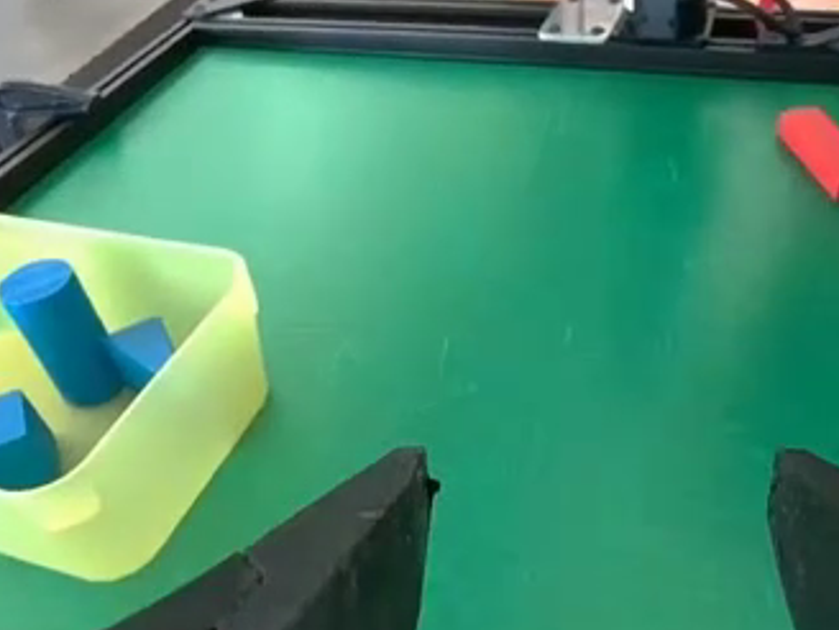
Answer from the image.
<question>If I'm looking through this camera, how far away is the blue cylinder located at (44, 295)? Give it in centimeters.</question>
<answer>Maybe 33.1 cm.</answer>
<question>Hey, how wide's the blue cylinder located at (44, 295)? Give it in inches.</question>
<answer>I'd say 1.1 in.</answer>
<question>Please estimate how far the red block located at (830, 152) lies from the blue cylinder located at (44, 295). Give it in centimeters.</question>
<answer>About 38.8 cm.</answer>
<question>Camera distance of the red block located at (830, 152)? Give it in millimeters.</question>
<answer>The depth is 451 mm.</answer>
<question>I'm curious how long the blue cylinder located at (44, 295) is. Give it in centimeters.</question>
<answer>6.6 cm or so.</answer>
